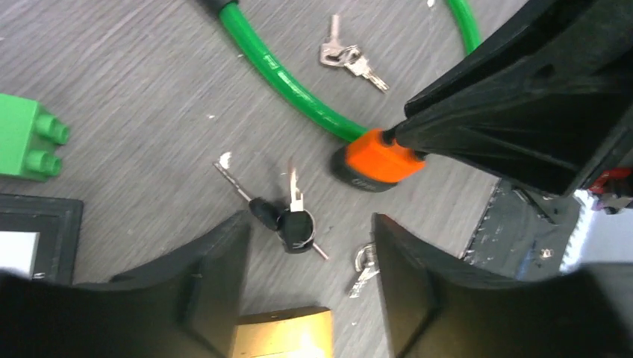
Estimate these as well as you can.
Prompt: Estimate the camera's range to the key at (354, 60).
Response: 23.4 centimetres

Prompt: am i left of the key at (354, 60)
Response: yes

